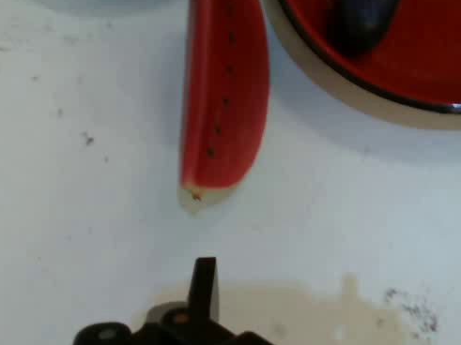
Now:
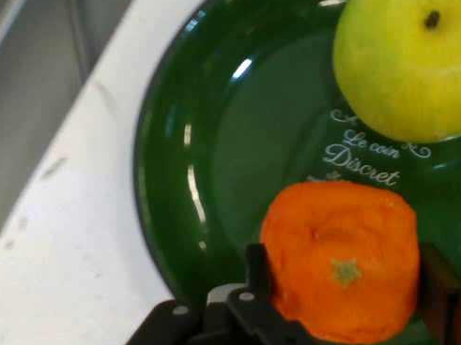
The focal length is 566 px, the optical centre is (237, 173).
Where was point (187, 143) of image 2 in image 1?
out of view
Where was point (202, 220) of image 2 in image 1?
out of view
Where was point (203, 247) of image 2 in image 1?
out of view
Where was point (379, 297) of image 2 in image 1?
out of view
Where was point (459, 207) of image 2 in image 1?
out of view
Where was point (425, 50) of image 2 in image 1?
out of view
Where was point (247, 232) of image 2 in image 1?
out of view
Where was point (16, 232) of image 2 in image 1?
out of view
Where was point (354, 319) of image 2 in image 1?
out of view
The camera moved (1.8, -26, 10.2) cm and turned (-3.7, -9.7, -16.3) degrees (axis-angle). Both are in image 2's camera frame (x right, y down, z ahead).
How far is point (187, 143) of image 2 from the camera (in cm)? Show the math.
In image 1: out of view, so can't triangulate
Depth ≈ 31.5 cm
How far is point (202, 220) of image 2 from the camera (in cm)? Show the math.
In image 1: out of view, so can't triangulate
Depth ≈ 31.1 cm
